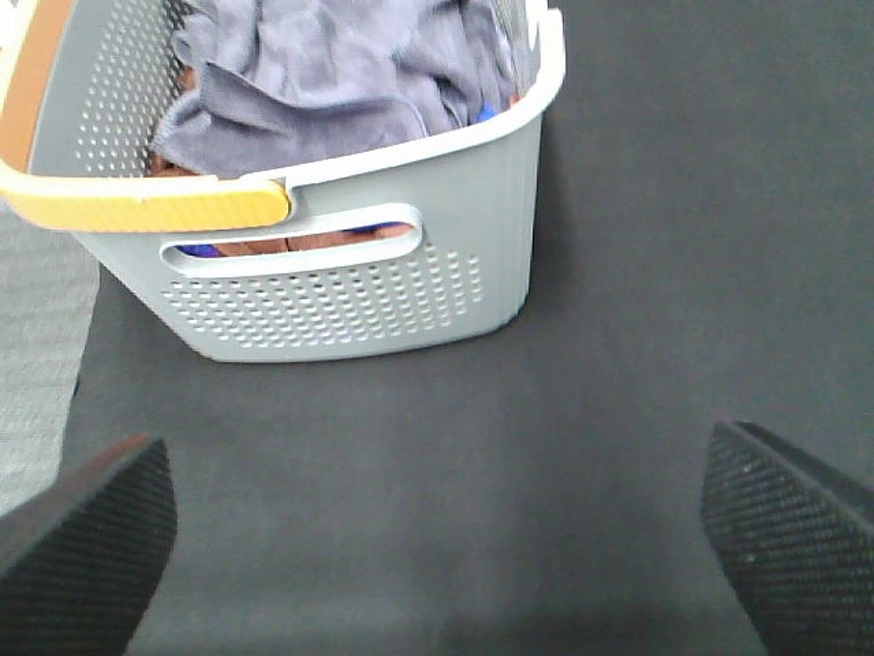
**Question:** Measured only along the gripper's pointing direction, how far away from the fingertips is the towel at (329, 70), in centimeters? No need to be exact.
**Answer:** 41 centimeters

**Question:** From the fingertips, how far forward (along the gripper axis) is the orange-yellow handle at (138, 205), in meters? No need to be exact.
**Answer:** 0.17 meters

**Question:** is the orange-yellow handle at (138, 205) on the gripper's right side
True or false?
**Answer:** false

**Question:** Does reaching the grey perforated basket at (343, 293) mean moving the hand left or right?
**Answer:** left

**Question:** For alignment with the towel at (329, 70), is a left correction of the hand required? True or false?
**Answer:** true

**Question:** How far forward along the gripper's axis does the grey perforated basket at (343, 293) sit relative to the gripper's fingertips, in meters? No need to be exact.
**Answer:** 0.23 meters

